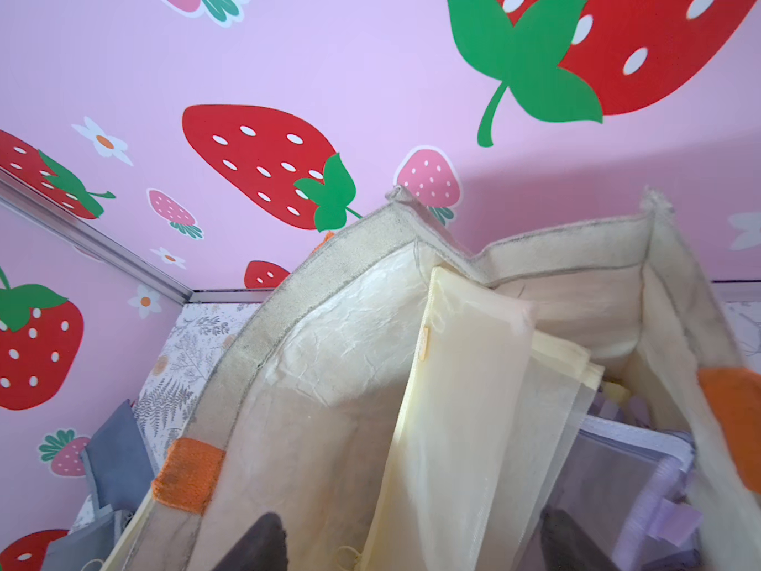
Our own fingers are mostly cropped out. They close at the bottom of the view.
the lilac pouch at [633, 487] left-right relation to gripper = Right
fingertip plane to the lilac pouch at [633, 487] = 8.8 centimetres
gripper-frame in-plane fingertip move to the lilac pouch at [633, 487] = 12.5 centimetres to the right, then 8.3 centimetres down
